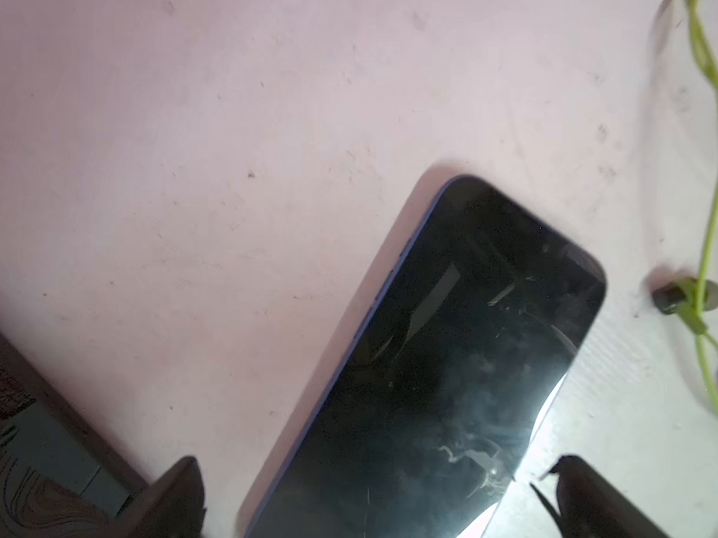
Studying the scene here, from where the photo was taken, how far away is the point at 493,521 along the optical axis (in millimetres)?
143

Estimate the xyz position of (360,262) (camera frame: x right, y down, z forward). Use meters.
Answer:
(0.001, -0.002, 0.140)

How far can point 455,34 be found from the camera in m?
0.144

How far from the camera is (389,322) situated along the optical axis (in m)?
0.140

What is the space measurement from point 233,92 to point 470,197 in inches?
3.57

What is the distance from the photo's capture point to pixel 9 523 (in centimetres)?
12.4

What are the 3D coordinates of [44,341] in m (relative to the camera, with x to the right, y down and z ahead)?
(-0.100, 0.021, 0.130)

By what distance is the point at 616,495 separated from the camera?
77 mm

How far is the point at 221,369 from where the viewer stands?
0.135 meters

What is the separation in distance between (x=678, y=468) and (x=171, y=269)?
0.203m

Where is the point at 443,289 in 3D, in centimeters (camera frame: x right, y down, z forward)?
(3.1, 0.7, 14.1)

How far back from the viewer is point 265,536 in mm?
135

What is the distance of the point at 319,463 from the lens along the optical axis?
13.7cm

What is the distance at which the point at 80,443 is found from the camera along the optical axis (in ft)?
0.415

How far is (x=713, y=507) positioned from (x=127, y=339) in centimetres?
22.7

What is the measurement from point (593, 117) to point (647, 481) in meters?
0.135

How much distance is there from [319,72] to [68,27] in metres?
0.083

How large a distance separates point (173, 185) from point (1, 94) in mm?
59
